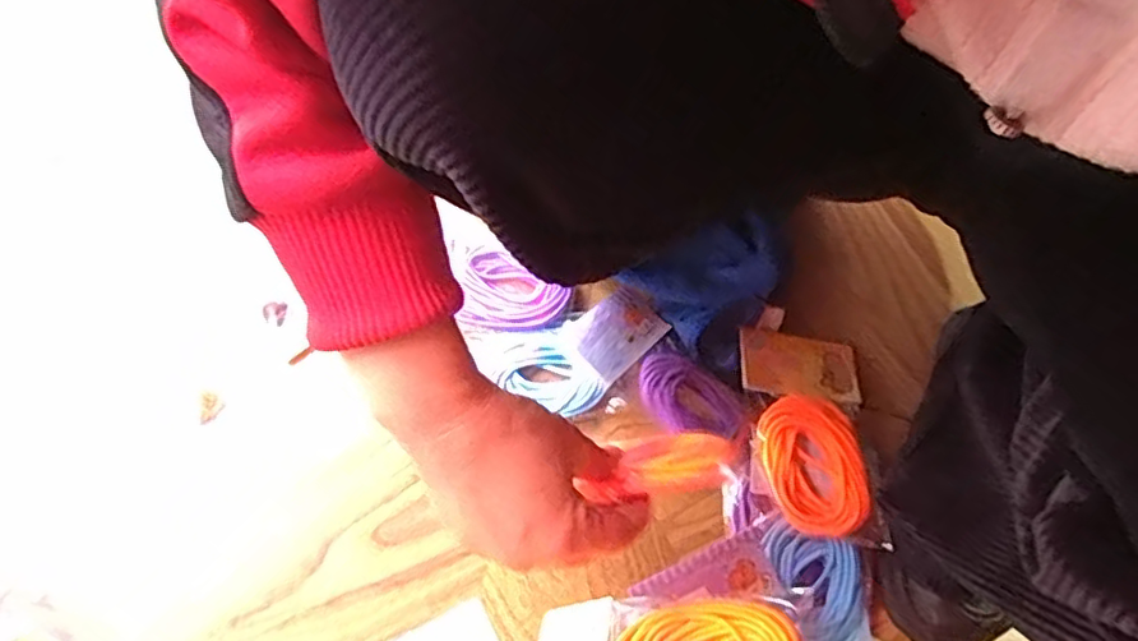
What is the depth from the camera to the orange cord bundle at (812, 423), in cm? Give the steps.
Opposite edges: (790, 335), (820, 537)
Actual size parallel to the image plane ~ 14.3 cm
Apparent size = sqrt((820 - 790)**2 + (537 - 335)**2) = 204 px
Focal length ~ 750 px
Depth = focal length * actual size / apparent size = 750 * 14.3 / 204 = 52.6 cm
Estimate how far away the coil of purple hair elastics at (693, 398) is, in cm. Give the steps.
Opposite edges: (640, 366), (739, 435)
Actual size parallel to the image plane ~ 8.4 cm
Apparent size = sqrt((739 - 640)**2 + (435 - 366)**2) = 121 px
Depth = focal length * actual size / apparent size = 750 * 8.4 / 121 = 52.1 cm
